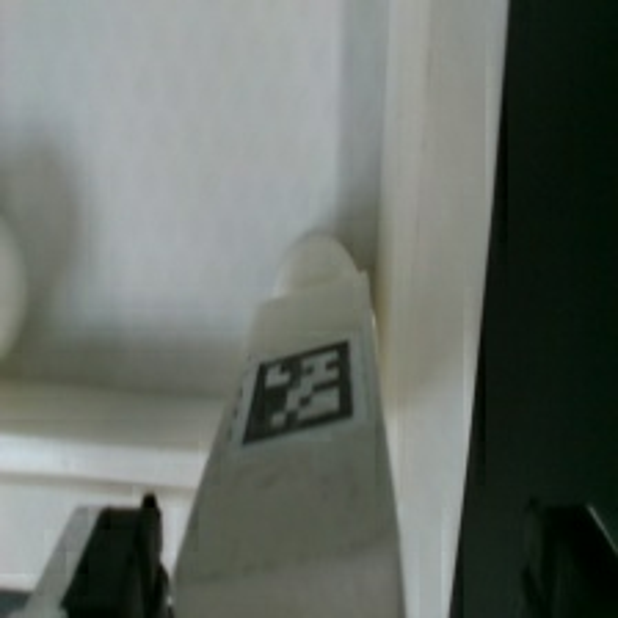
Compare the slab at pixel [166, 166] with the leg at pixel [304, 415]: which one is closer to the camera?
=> The leg.
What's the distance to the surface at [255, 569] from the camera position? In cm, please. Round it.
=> About 6 cm.
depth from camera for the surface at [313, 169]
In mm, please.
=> About 144 mm.
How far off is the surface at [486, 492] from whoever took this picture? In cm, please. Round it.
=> About 16 cm.
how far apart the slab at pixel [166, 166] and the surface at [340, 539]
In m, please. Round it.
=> About 0.10 m.
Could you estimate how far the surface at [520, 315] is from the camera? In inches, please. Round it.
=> About 6 in.
